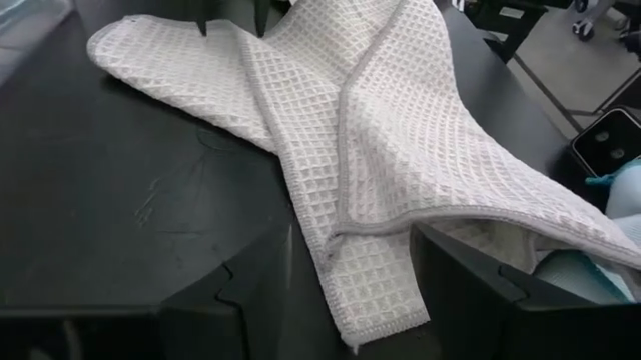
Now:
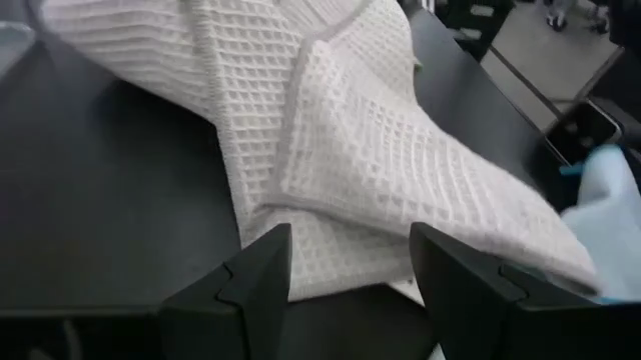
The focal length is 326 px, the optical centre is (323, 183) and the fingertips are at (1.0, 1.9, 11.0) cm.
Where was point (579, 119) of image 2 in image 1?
[610, 129]
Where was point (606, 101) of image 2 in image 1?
[636, 111]
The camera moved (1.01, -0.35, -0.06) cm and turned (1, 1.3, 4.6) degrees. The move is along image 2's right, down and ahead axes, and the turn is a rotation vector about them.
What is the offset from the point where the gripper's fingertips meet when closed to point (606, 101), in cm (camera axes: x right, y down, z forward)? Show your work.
In image 1: (636, 111)
Lens distortion: small
Without the rotation = (636, 111) rotated by (-1, -1.3, -4.6) degrees = (614, 94)
Shift in x = 614 - 606 = 8 px, too small to triangulate
Depth by eye ≈ 25.0 cm
Right of the camera ≈ 22.0 cm
Down from the camera ≈ -6.4 cm
From the fingertips = (right, down, depth) - fingertips = (22.0, -6.4, 25.0) - (1.0, 1.9, 11.0) = (21.0, -8.3, 14.0) cm
If I closed now, would that point be between the fingertips? no
